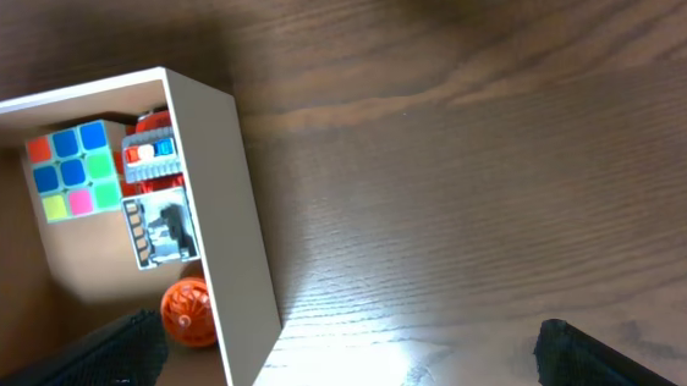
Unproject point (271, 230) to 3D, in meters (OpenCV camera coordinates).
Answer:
(-0.055, 0.029, 0.304)

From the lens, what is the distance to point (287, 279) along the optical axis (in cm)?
30.7

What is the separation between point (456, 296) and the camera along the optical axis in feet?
0.971

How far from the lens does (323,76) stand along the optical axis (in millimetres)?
291

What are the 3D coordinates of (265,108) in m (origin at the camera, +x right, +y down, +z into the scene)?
(-0.058, -0.063, 0.297)

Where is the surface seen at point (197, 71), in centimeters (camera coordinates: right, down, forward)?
(-10.9, -9.1, 29.9)

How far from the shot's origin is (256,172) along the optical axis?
0.990 ft

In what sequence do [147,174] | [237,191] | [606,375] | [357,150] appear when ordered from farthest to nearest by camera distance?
[357,150], [237,191], [147,174], [606,375]

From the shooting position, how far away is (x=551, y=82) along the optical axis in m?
0.277

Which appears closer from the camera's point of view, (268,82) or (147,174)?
(147,174)

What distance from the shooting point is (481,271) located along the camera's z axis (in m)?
0.293

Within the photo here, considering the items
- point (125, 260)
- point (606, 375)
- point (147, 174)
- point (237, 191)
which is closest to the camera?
point (606, 375)

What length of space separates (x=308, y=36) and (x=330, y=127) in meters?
0.068

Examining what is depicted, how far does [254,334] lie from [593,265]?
24.4 cm

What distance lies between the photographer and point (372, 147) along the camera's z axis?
11.51 inches

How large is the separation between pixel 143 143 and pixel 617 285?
335 millimetres

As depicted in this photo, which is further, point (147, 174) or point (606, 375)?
point (147, 174)

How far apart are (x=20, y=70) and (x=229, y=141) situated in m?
0.190

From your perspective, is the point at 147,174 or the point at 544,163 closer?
the point at 147,174

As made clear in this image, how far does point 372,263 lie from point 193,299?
0.431 feet

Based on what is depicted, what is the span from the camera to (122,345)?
0.264ft

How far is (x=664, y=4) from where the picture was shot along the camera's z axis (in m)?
0.266

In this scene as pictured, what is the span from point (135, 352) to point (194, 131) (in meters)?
0.154
